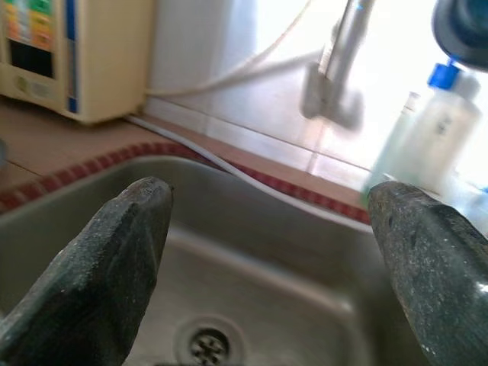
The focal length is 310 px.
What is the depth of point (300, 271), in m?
0.455
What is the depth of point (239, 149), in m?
0.515
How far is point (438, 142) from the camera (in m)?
0.377
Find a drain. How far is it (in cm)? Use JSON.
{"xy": [204, 348], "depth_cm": 37.5}
